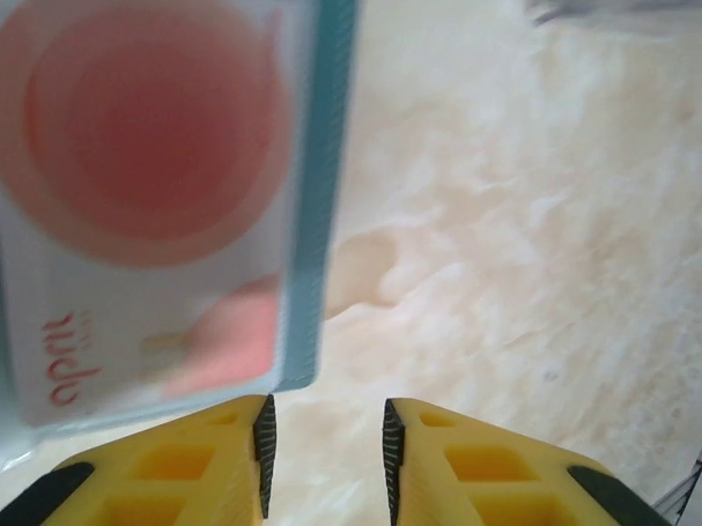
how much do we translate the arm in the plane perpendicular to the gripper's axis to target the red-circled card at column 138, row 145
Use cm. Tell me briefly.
Correction is 3.6 cm left and 5.3 cm up.
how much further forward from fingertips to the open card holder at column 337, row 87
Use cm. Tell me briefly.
Roughly 4.2 cm.
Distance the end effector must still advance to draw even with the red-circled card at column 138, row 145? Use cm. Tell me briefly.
That'd be 1.5 cm.
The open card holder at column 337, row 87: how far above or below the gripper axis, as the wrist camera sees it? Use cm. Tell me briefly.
Roughly 6.0 cm up.
